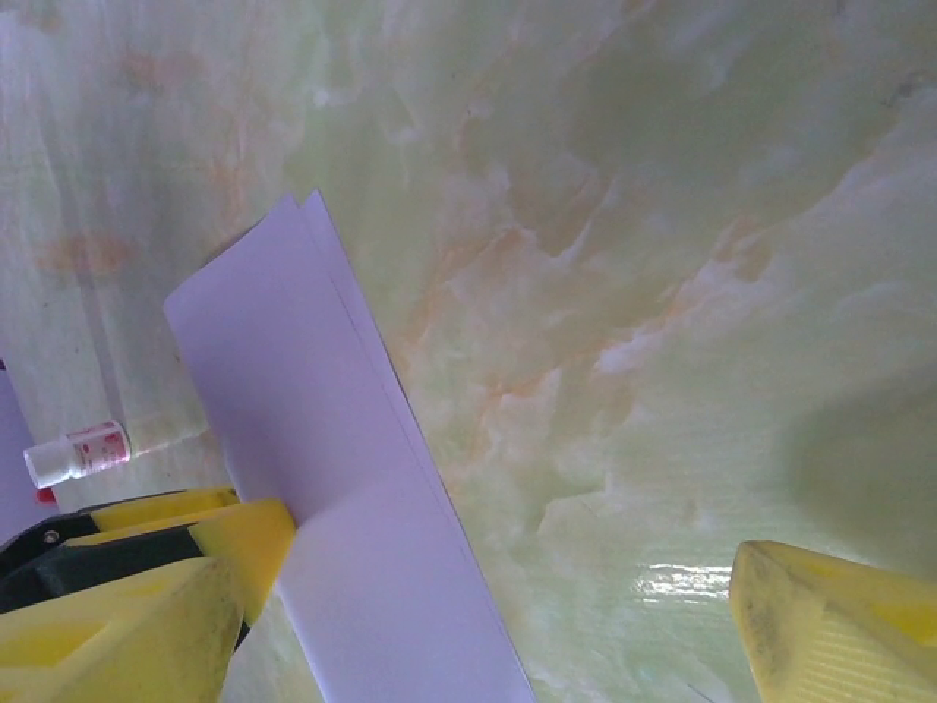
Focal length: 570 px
Q: in the gripper's own frame, how should the end effector translate to align with the slim lavender paper plane? Roughly is fine.

Shift 3 cm left and 10 cm down.

Say whether the arm needs to shift left or right to align with the bottle.

left

how far till the fingertips are even with the slim lavender paper plane
Roughly is fine.

That'd be 8 cm.

how far till the fingertips are even with the bottle
Roughly is fine.

The bottle: 22 cm.

